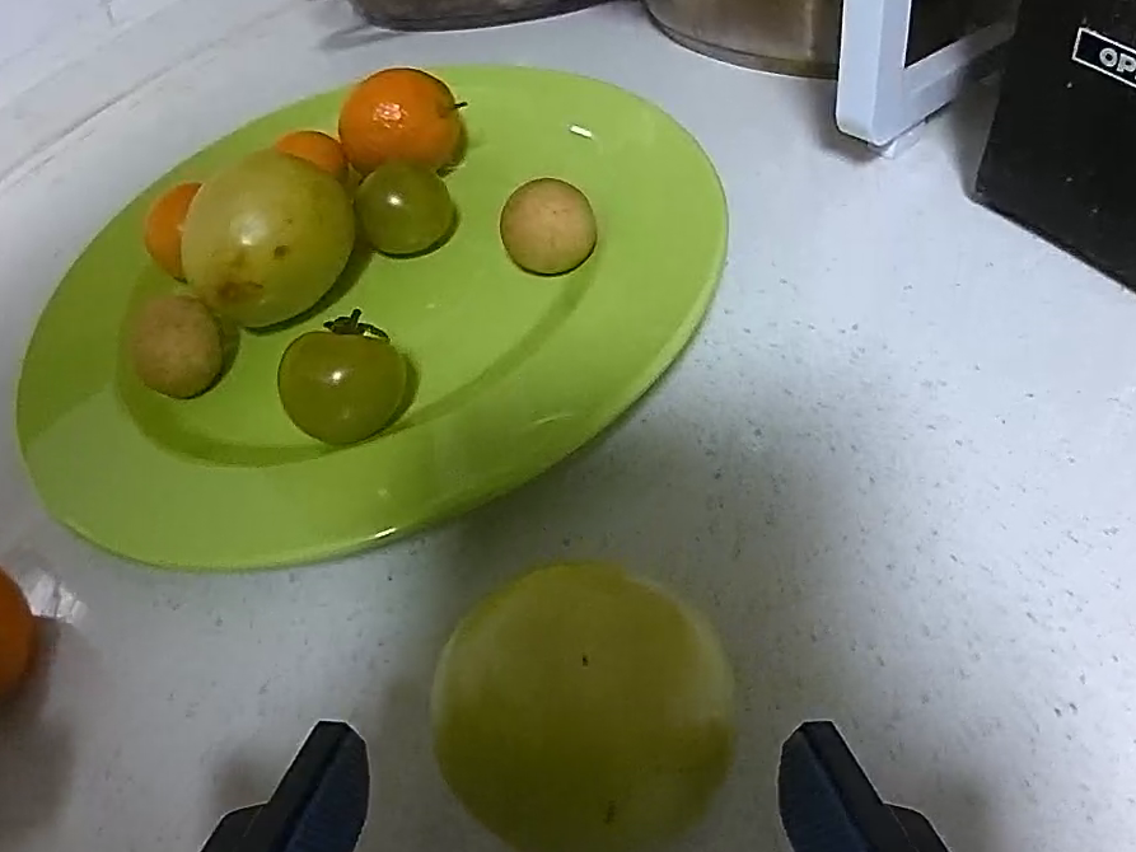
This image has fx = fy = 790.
Input: In the real world, how wide is the large yellow-green fruit near 581,708 in mm?
Output: Best guess: 47 millimetres.
Input: Looking at this photo, what's the depth of the large yellow-green fruit near 581,708 in mm?
Output: It's 103 millimetres away.
